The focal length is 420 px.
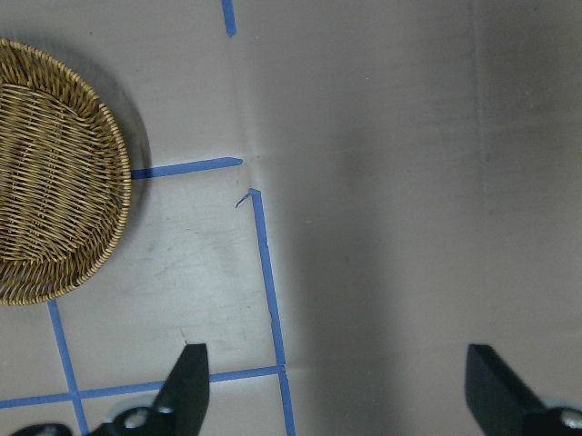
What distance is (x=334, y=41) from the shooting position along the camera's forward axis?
1.352ft

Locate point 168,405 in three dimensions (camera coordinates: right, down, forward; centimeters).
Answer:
(-3.3, 5.0, 11.2)

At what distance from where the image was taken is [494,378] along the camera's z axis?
0.407ft

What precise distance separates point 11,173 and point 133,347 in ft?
0.719

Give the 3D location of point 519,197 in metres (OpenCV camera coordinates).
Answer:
(0.236, -0.023, 0.440)

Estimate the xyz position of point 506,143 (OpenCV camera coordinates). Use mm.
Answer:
(217, -77, 430)

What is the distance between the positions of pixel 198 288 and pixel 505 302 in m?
0.332

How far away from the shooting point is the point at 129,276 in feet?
1.469

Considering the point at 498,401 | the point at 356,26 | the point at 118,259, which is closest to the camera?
the point at 498,401

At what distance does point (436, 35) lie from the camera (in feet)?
1.352

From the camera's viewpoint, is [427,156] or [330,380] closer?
[427,156]

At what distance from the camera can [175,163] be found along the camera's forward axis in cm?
43.0

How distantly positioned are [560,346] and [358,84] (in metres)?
0.364

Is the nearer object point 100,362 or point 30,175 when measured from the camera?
point 30,175

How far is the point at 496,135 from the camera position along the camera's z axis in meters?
0.429

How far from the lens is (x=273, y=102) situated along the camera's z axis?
1.381 ft

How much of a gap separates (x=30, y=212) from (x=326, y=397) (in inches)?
14.66

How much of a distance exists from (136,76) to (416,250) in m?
0.334

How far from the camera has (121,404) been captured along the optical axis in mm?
471

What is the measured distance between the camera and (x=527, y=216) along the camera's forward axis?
0.443m

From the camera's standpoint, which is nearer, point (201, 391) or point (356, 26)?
point (201, 391)

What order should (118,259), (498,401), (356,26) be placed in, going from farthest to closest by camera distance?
(118,259) → (356,26) → (498,401)

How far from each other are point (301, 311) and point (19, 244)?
11.89 inches
